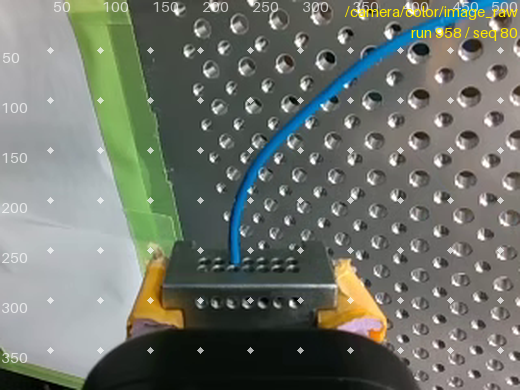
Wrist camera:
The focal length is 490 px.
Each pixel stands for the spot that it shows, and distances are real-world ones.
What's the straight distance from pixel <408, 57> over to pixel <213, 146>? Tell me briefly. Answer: ~114 millimeters
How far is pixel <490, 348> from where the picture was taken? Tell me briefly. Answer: About 279 millimeters from the camera.
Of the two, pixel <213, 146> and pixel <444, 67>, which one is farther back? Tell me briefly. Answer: Pixel <213, 146>, by depth.
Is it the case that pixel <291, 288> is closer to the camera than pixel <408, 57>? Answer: Yes.
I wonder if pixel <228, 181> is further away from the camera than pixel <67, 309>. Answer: No.
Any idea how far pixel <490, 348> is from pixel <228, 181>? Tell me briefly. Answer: About 175 millimeters apart.
